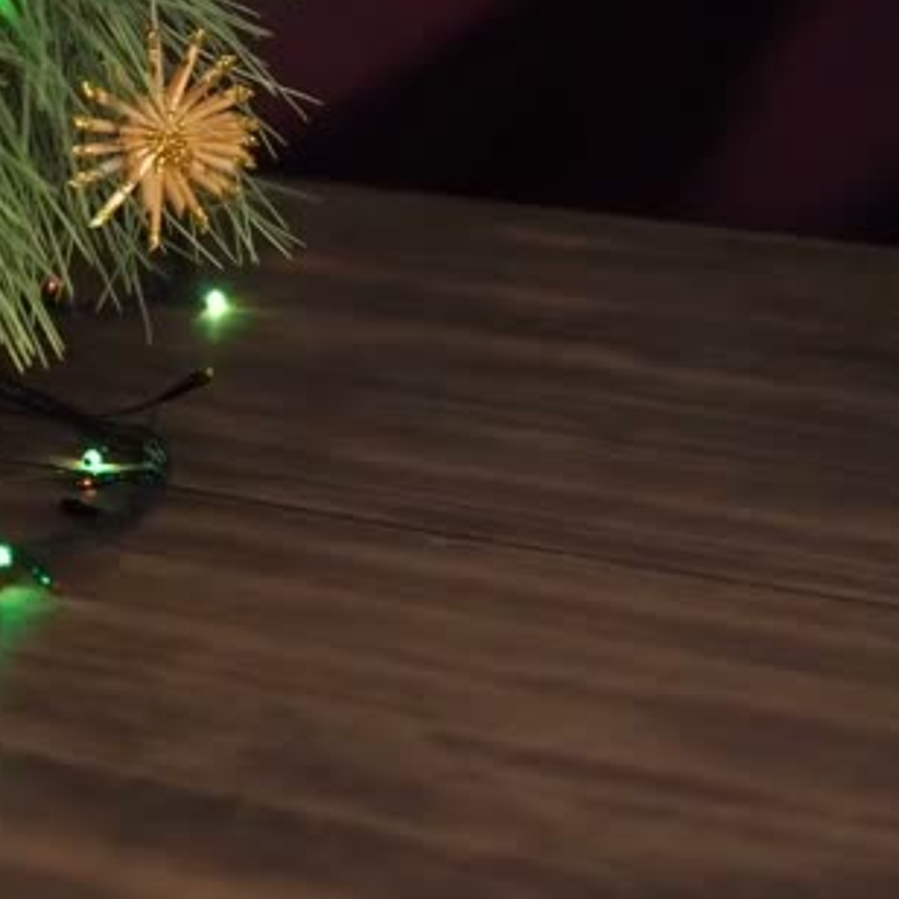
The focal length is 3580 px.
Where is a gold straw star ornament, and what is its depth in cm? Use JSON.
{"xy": [170, 141], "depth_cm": 97.0}
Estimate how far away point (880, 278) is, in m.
1.121
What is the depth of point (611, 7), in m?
1.280
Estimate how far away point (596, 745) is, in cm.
80.6
